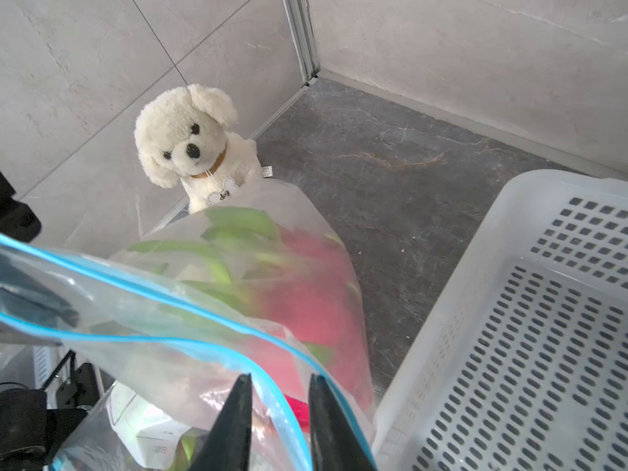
Question: Give me the range from the camera to the spot at pixel <18, 413>. (Unit: inches) Roughly is fine.
Answer: 11

Question: Give me the range from the camera to the spot at pixel <340, 187>. (Unit: inches) Roughly is fine.
Answer: 18

Question: Give me the range from the camera to the spot at pixel <204, 18>. (Unit: inches) Roughly is fine.
Answer: 18

Question: Give me the range from the camera to the spot at pixel <597, 85>. (Unit: inches) Roughly is fine.
Answer: 14

Question: Give me the range from the camera to the spot at pixel <393, 26>. (Unit: inches) Roughly is fine.
Answer: 18

Question: Give me the range from the camera to the spot at pixel <312, 398>. (Unit: inches) Roughly is fine.
Answer: 3

